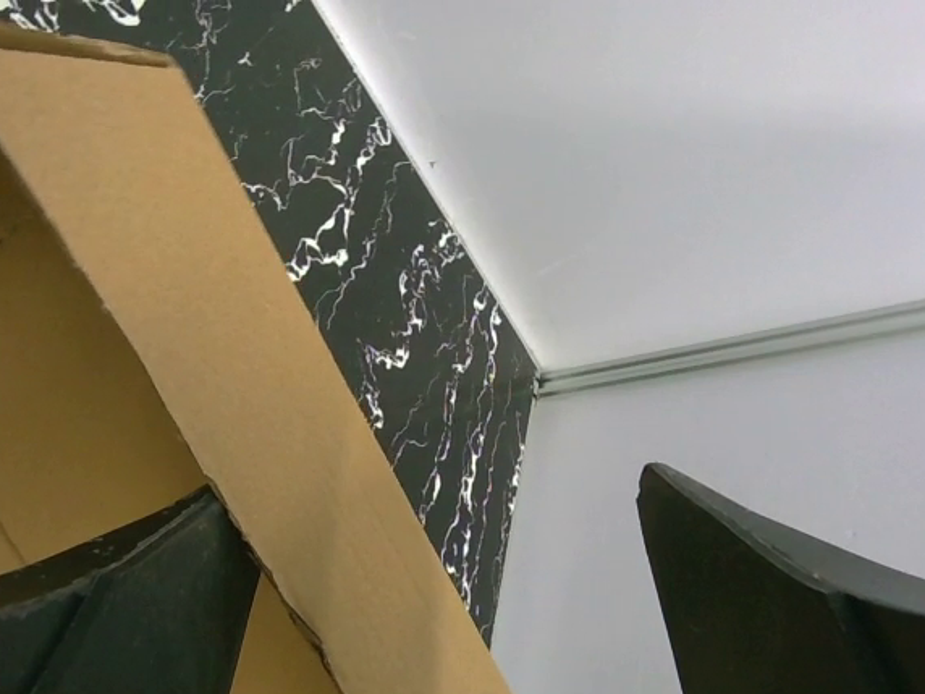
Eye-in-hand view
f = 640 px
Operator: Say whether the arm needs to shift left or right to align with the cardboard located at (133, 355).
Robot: left
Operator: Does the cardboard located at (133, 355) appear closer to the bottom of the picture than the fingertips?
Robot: no
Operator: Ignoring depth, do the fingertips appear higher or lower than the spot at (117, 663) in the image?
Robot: higher
